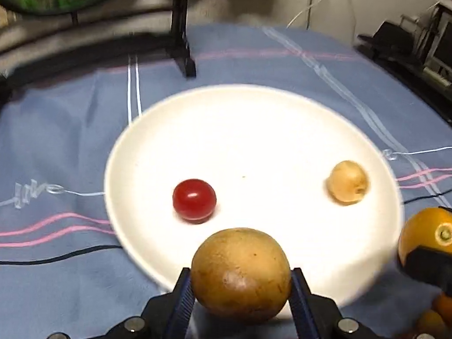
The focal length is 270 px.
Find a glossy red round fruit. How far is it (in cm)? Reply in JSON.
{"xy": [192, 197], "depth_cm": 19.1}
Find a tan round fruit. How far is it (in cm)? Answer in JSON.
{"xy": [241, 274], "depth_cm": 10.2}
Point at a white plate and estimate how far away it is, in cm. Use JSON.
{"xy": [265, 147], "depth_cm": 27.2}
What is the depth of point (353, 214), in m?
0.229
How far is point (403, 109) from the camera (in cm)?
38.0
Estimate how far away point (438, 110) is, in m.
0.810
